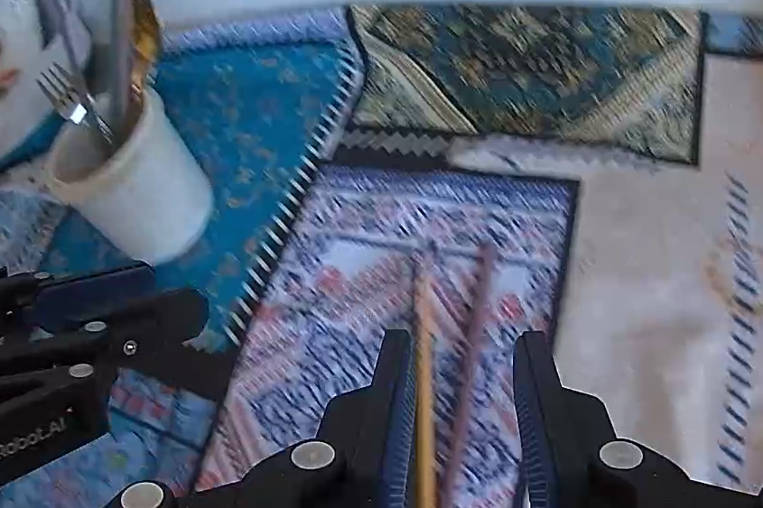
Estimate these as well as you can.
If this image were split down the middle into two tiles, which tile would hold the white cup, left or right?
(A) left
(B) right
A
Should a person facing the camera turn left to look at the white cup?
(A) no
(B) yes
A
